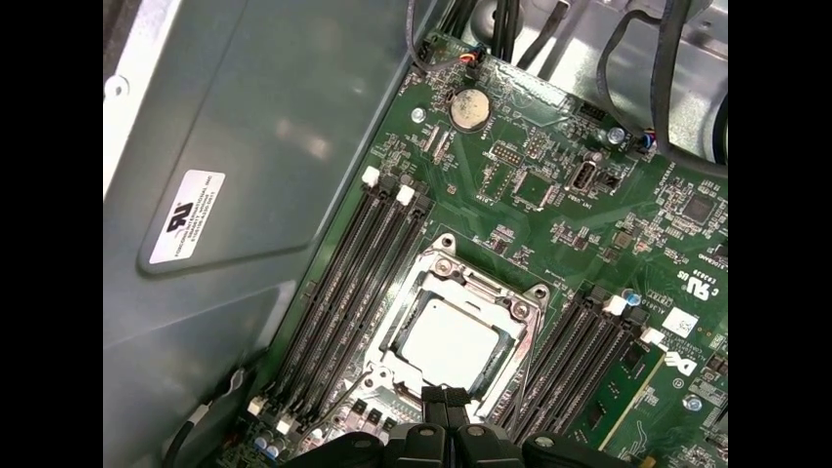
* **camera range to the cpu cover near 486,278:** 20.4 centimetres
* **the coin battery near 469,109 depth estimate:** 19.7 centimetres
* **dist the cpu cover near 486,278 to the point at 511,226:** 3.1 centimetres
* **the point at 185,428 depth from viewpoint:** 18.8 centimetres
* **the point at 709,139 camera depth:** 19.5 centimetres
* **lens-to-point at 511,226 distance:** 20.3 centimetres
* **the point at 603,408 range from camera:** 19.7 centimetres
